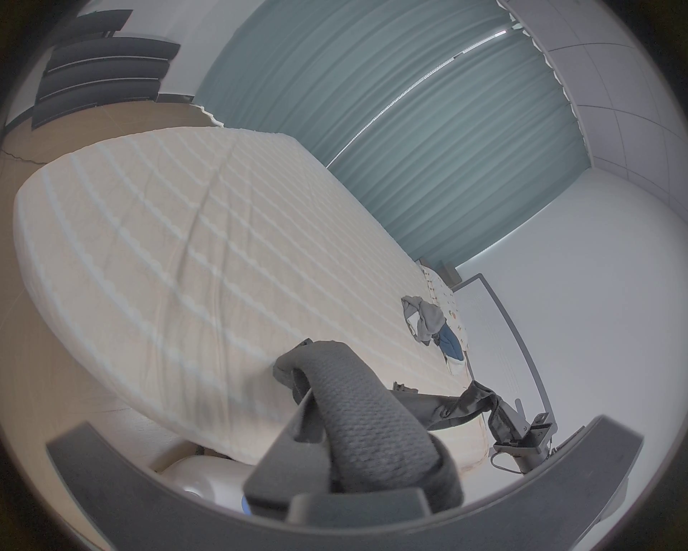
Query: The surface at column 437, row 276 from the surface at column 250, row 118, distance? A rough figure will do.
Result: About 221 cm apart.
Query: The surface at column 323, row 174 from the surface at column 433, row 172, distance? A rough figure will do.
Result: About 98 cm apart.
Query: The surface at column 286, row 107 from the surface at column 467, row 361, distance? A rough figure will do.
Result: About 251 cm apart.
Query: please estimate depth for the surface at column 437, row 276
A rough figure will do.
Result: I'd say 151 cm.
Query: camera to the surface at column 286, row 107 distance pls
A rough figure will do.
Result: The surface at column 286, row 107 sits about 120 cm away.
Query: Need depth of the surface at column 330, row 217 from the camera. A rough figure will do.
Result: It's 77 cm away.
